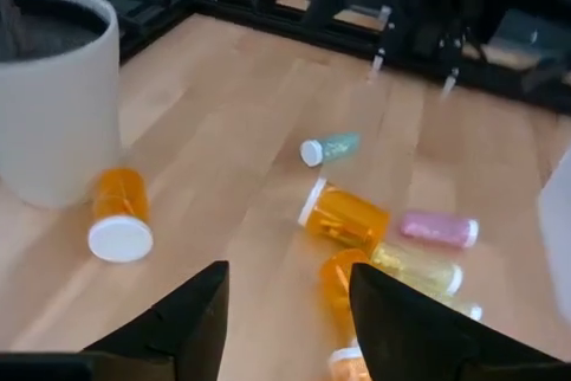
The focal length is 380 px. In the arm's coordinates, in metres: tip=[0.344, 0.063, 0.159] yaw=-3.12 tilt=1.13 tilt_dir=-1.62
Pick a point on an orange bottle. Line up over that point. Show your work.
Orange bottle: pixel (341, 217)
Where the gripper would land: below the picture
Offset right in the picture ≈ 0.079 m
Offset up in the picture ≈ 0.161 m
Picture right, in the arm's axes = (cos(yaw), sin(yaw)) = (cos(-3.12), sin(-3.12)) = (-1.000, -0.022)
Picture up, in the arm's axes = (-sin(yaw), cos(yaw)) = (0.022, -1.000)
Move = offset right × picture right + offset up × picture up = 0.079 × (-1.000, -0.022) + 0.161 × (0.022, -1.000) = (-0.075, -0.163) m
Target = tip + move = (0.344, 0.063) + (-0.075, -0.163) = (0.269, -0.100) m
Distance to move = √((-0.075)² + (-0.163)²) = 0.179 m
Already lined up (within 0.02 m)? 0.179 ≥ 0.02, so no
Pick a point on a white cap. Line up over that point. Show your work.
White cap: pixel (119, 237)
Where the gripper would land: below the picture
Offset right in the picture ≈ -0.094 m
Offset up in the picture ≈ 0.124 m
Picture right, in the arm's axes = (cos(yaw), sin(yaw)) = (cos(-3.12), sin(-3.12)) = (-1.000, -0.022)
Picture up, in the arm's axes = (-sin(yaw), cos(yaw)) = (0.022, -1.000)
Move = offset right × picture right + offset up × picture up = -0.094 × (-1.000, -0.022) + 0.124 × (0.022, -1.000) = (0.097, -0.122) m
Target = tip + move = (0.344, 0.063) + (0.097, -0.122) = (0.441, -0.059) m
Distance to move = √(0.097² + (-0.122)²) = 0.156 m
Already lined up (within 0.02 m)? 0.156 ≥ 0.02, so no
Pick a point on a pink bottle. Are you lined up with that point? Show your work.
Pink bottle: pixel (435, 227)
Where the gripper would land: below the picture
Offset right in the picture ≈ 0.171 m
Offset up in the picture ≈ 0.170 m
Picture right, in the arm's axes = (cos(yaw), sin(yaw)) = (cos(-3.12), sin(-3.12)) = (-1.000, -0.022)
Picture up, in the arm's axes = (-sin(yaw), cos(yaw)) = (0.022, -1.000)
Move = offset right × picture right + offset up × picture up = 0.171 × (-1.000, -0.022) + 0.170 × (0.022, -1.000) = (-0.167, -0.174) m
Target = tip + move = (0.344, 0.063) + (-0.167, -0.174) = (0.177, -0.111) m
Distance to move = √((-0.167)² + (-0.174)²) = 0.241 m
Lined up (within 0.02 m)? 0.241 ≥ 0.02, so no
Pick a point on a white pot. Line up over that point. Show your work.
White pot: pixel (31, 107)
Where the gripper would land: below the picture
Offset right in the picture ≈ -0.150 m
Offset up in the picture ≈ 0.157 m
Picture right, in the arm's axes = (cos(yaw), sin(yaw)) = (cos(-3.12), sin(-3.12)) = (-1.000, -0.022)
Picture up, in the arm's axes = (-sin(yaw), cos(yaw)) = (0.022, -1.000)
Move = offset right × picture right + offset up × picture up = -0.150 × (-1.000, -0.022) + 0.157 × (0.022, -1.000) = (0.153, -0.154) m
Target = tip + move = (0.344, 0.063) + (0.153, -0.154) = (0.497, -0.091) m
Distance to move = √(0.153² + (-0.154)²) = 0.217 m
Already lined up (within 0.02 m)? 0.217 ≥ 0.02, so no
